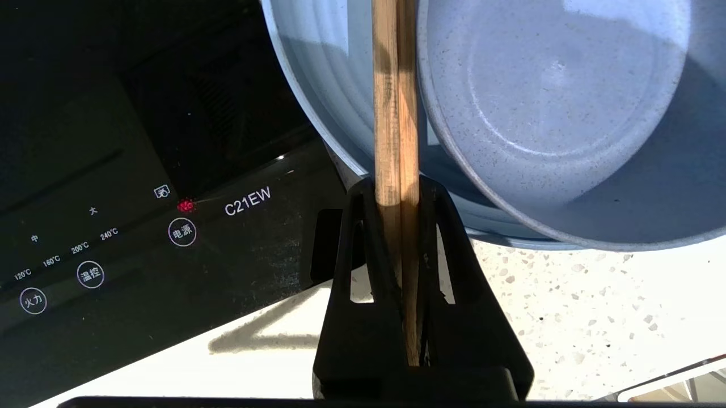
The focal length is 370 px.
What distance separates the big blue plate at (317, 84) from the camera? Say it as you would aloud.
One hundred thirty-four millimetres
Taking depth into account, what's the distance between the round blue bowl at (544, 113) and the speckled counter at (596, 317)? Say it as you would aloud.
Eighty-nine millimetres
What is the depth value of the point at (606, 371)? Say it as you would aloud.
One hundred fifty-seven millimetres
